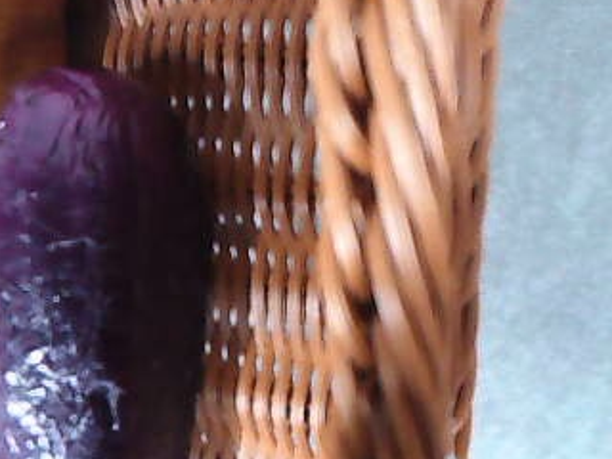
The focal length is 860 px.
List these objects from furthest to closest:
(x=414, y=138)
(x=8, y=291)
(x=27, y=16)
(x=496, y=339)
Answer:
(x=496, y=339), (x=27, y=16), (x=8, y=291), (x=414, y=138)

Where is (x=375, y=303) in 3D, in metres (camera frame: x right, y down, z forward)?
(0.008, 0.008, 0.096)

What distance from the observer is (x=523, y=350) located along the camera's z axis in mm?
321

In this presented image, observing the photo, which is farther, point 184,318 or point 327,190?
point 184,318

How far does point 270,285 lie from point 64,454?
5.0 centimetres

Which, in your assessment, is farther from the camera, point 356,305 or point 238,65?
point 238,65

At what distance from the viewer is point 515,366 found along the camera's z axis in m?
0.322

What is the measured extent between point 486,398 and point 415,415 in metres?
0.243

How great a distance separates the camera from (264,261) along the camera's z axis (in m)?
0.175

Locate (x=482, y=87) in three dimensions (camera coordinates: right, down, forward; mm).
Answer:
(21, -17, 102)

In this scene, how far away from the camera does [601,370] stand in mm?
309

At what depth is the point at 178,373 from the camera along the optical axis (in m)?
0.180

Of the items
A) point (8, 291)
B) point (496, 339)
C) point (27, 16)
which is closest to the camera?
point (8, 291)

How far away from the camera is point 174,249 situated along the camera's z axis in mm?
175

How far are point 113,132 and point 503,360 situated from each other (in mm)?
206

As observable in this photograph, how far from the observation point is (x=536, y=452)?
318mm

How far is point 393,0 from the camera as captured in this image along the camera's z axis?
91 mm

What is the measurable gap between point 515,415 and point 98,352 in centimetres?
20.4

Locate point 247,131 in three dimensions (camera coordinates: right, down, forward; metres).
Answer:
(-0.011, -0.020, 0.177)

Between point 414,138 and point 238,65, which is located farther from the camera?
point 238,65

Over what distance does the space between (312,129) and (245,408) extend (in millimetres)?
60

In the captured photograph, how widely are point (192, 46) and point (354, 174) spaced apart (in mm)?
99

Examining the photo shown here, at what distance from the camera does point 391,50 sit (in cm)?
9.2
